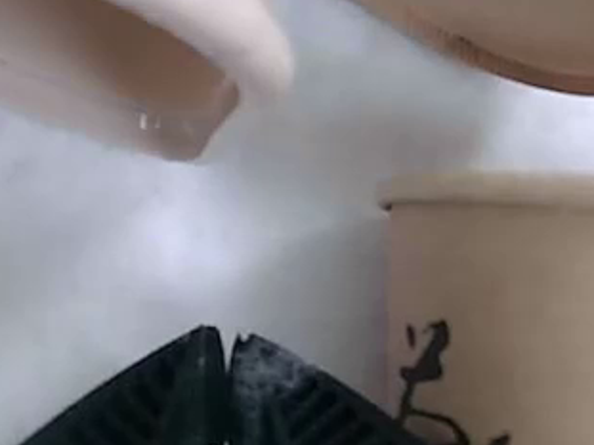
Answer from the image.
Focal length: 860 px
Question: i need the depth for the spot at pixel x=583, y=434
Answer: Maybe 9.8 cm.

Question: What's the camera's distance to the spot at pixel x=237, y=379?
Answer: The camera is 12.2 cm from the spot at pixel x=237, y=379.

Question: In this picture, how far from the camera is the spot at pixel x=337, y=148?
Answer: Depth: 14.7 cm.

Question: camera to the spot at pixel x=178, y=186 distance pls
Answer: I'd say 14.1 cm.

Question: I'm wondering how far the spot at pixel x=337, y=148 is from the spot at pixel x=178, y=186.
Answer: I'd say 2.8 cm.

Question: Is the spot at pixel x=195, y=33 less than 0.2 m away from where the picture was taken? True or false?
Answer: True

